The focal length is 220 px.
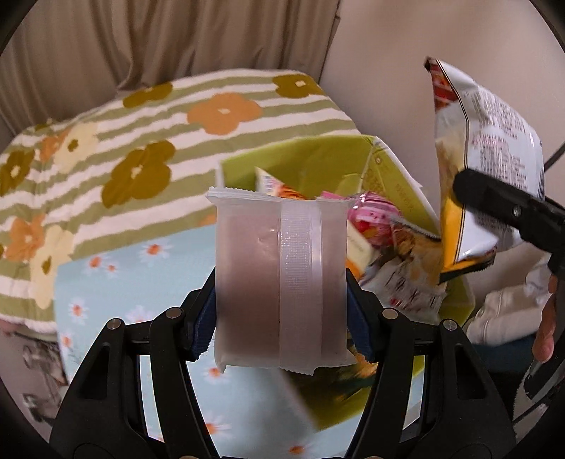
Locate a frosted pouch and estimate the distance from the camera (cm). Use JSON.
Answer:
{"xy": [278, 279], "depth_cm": 8.9}

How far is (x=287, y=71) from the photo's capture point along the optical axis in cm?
100.8

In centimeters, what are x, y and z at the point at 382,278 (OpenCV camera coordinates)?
(10.8, 6.7, 21.1)

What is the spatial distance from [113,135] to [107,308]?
0.765 m

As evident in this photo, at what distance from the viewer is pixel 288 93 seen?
879 millimetres

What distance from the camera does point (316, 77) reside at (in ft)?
3.790

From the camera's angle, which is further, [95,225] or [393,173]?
[95,225]

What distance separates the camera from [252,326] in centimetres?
8.7

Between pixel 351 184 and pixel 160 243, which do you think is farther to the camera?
pixel 351 184

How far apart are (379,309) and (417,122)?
875 mm

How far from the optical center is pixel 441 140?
0.304ft

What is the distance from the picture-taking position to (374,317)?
0.071 metres

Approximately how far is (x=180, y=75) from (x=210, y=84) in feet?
1.196

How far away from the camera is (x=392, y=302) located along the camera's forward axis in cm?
19.1

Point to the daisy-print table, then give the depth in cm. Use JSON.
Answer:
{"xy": [105, 282], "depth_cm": 25.9}

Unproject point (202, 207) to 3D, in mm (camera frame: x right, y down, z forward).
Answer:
(-213, -25, 556)

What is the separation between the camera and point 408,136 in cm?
74.7

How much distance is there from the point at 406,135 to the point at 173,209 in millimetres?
894

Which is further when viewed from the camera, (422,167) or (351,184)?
(422,167)

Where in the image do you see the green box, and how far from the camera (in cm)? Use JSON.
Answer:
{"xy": [310, 158], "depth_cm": 31.0}
